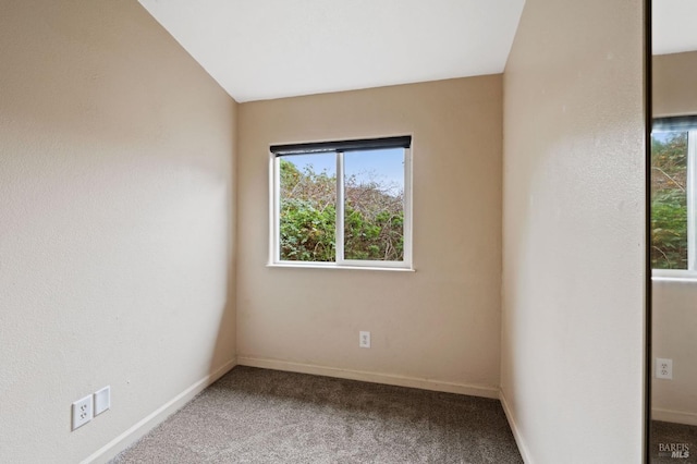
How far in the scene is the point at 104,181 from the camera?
1.54 meters

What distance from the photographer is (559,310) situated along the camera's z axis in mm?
1125

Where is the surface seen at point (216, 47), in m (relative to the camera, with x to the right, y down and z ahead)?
(-0.89, -1.25, 2.03)

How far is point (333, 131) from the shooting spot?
7.80 feet

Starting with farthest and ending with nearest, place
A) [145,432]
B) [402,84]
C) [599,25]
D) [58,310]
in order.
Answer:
[402,84]
[145,432]
[58,310]
[599,25]

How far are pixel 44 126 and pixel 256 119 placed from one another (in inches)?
57.2

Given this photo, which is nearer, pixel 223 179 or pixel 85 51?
pixel 85 51

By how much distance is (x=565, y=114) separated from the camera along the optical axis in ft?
3.51

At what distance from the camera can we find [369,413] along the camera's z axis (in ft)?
6.29

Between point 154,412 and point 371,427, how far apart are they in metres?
1.31

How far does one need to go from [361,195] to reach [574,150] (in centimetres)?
157

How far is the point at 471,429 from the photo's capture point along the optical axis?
5.78 feet

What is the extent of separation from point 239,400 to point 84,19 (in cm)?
232

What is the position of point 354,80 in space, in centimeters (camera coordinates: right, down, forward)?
(4, -112, 222)

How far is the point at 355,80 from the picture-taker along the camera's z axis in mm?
2223

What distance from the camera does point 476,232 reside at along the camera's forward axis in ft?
6.90

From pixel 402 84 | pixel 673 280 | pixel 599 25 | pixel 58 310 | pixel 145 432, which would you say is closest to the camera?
pixel 673 280

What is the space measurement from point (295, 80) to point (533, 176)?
5.79ft

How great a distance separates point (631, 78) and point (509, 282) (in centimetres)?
140

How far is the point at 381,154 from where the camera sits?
7.80ft

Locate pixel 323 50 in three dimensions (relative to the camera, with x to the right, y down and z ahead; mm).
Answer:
(-161, -1191, 1979)

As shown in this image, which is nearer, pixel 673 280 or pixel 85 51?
pixel 673 280

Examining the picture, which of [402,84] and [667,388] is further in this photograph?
[402,84]
